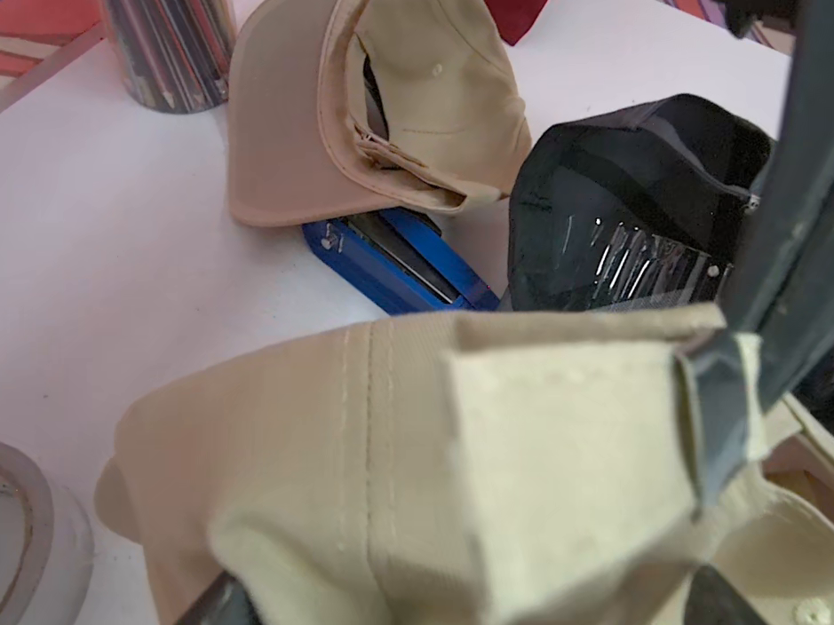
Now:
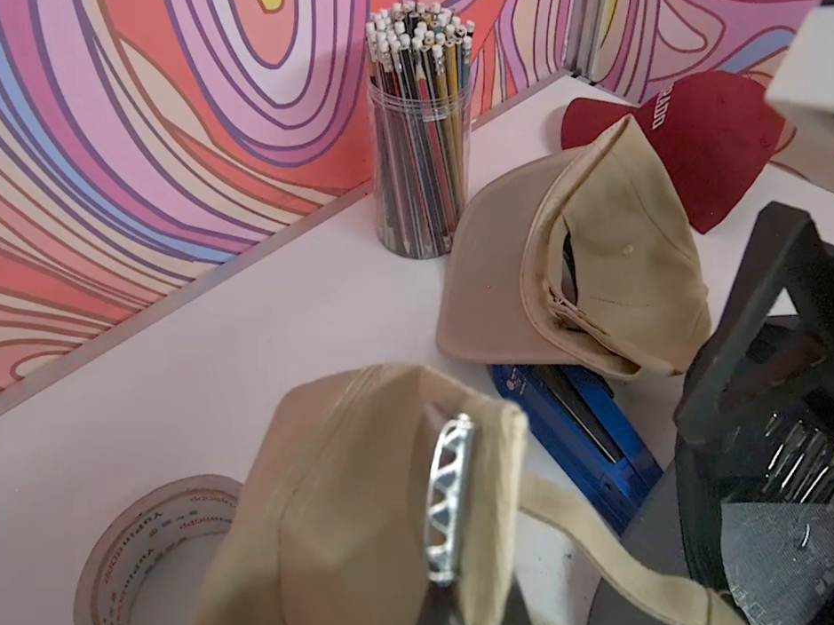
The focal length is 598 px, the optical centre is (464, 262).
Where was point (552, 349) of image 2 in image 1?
[367, 194]
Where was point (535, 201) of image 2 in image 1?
[321, 19]
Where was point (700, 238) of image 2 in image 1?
[510, 49]
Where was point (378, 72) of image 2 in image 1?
out of view
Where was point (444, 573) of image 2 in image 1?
moved
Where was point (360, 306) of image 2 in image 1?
[121, 183]
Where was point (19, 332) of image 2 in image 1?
out of view
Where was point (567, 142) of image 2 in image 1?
out of view
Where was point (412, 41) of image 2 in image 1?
out of view
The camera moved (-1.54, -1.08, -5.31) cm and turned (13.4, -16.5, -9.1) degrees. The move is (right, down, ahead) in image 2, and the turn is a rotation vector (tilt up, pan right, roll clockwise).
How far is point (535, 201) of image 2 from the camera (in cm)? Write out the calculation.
Same point in image 1: (321, 19)
Lens distortion: small, but non-square pixels can throw off triangulation
Estimated depth ≈ 49.1 cm
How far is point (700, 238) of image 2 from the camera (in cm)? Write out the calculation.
Same point in image 1: (510, 49)
Lens distortion: small, but non-square pixels can throw off triangulation
Estimated depth ≈ 57.9 cm
